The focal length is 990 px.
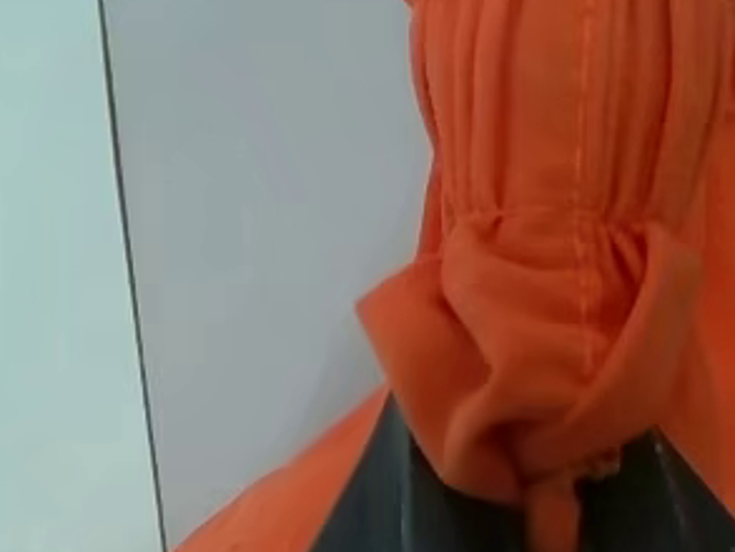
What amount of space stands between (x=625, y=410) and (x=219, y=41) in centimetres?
30.2

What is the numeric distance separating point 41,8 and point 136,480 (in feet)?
0.60

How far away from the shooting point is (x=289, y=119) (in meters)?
0.33

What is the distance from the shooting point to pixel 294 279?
12.39 inches

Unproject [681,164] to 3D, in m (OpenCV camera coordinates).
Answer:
(0.024, -0.008, 0.075)

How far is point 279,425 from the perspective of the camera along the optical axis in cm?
30.2

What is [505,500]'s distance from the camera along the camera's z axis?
2.66 inches

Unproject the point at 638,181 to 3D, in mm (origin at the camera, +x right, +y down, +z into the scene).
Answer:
(20, -7, 74)

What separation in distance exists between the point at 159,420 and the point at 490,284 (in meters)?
0.26

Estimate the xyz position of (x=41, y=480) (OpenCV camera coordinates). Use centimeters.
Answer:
(-10.6, 6.7, 32.2)

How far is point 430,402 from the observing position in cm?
6.8

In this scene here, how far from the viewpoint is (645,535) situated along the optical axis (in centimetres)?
6.6

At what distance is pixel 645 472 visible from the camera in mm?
69

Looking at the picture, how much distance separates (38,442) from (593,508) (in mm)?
290

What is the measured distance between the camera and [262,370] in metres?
0.31

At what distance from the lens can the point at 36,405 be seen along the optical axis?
0.33 meters

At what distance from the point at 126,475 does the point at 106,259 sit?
0.245 feet

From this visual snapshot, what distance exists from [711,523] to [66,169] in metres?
0.32

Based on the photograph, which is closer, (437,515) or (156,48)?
(437,515)

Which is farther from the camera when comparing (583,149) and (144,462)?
(144,462)
